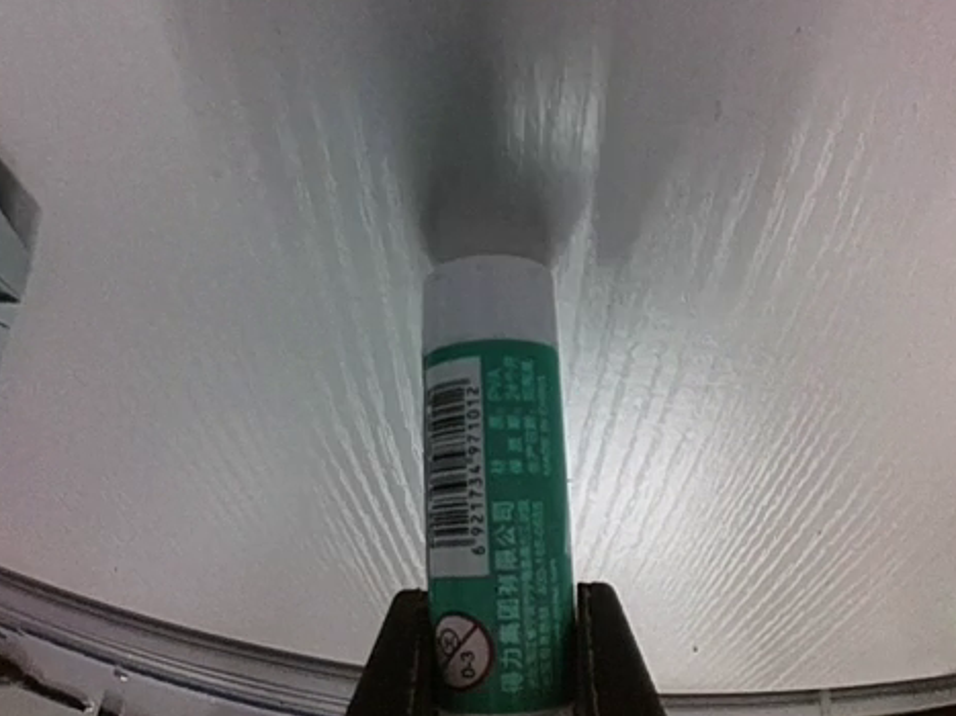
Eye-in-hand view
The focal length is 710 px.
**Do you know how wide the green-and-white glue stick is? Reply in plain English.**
For the green-and-white glue stick, the width is 18 mm.

